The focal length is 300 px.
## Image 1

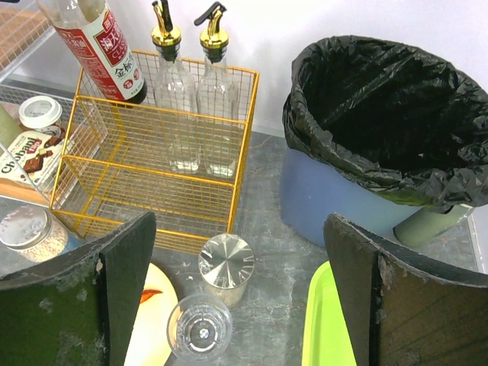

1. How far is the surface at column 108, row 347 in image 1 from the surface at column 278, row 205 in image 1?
49.9 cm
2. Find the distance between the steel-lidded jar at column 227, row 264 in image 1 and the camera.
35.8 cm
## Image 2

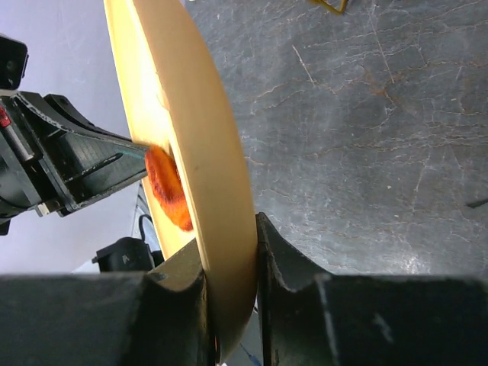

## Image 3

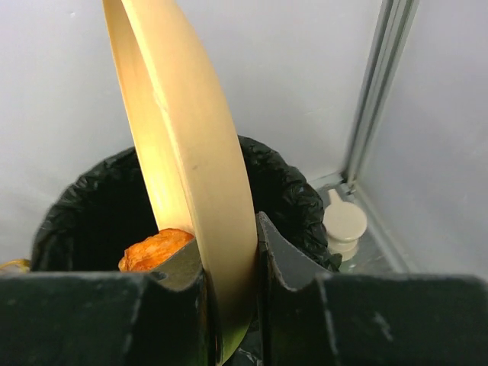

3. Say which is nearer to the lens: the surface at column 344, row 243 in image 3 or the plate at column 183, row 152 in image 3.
The plate at column 183, row 152 in image 3
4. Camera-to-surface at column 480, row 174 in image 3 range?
33.1 cm
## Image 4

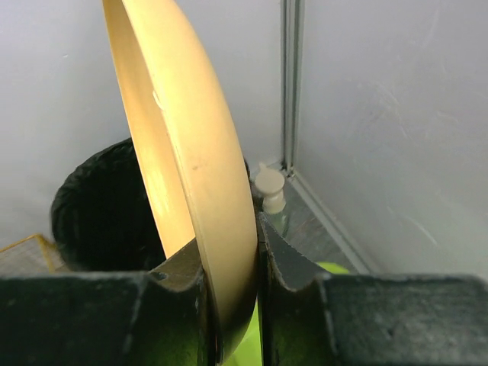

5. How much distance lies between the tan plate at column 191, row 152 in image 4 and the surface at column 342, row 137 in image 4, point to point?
49.6 cm
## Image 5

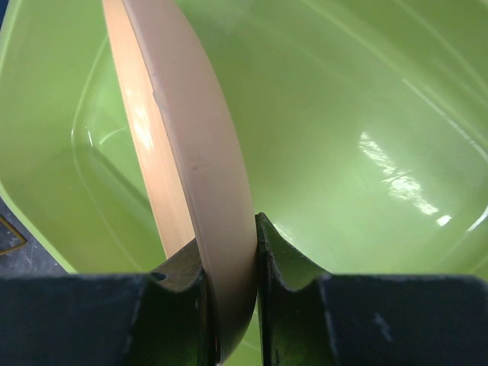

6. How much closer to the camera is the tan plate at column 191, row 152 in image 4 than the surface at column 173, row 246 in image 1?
44.7 cm
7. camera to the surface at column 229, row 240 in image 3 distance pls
8.5 cm
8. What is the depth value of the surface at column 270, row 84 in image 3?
41.0 cm
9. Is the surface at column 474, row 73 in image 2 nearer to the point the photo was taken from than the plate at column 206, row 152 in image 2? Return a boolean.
False
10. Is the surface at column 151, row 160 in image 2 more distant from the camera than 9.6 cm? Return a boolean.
True
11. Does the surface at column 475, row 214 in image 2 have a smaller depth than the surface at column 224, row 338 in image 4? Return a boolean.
False
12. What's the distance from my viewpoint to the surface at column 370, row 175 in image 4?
49.6 cm
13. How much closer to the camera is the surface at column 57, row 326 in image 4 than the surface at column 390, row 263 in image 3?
46.9 cm
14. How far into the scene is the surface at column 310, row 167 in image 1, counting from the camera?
36.8 cm
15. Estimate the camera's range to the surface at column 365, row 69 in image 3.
43.6 cm
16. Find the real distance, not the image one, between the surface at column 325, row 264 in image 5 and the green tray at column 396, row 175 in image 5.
8.9 cm
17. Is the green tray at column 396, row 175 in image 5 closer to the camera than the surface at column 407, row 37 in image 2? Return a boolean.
True
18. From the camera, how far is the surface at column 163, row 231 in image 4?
24.0 cm
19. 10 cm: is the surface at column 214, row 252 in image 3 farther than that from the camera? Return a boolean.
False
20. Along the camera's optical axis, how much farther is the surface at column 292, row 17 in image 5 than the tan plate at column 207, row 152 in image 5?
13.0 cm
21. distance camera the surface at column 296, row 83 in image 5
21.9 cm
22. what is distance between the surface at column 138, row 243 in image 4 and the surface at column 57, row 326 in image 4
54.3 cm
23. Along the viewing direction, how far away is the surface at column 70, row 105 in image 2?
26.8 cm
